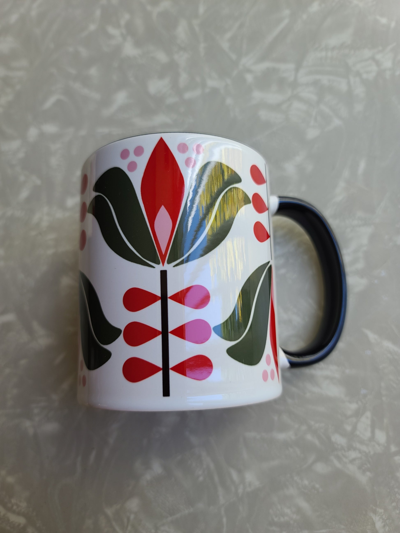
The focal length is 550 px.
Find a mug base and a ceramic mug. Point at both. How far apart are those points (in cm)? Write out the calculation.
Mug base: at (183, 404), depth ≈ 19.8 cm
Ceramic mug: at (189, 275), depth ≈ 20.3 cm
Offset across the image ≈ 4.6 cm
Depth offset = 20.3 - 19.8 = 0.5 cm
Distance = sqrt(offset across the image^2 + depth offset^2) = sqrt(4.6^2 + 0.5^2) = 4.6 cm
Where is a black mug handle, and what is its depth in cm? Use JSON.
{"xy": [329, 279], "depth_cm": 26.2}
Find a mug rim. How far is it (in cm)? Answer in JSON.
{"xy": [178, 132], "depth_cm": 21.4}
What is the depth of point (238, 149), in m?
0.221
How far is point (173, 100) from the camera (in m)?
0.291
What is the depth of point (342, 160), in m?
0.284
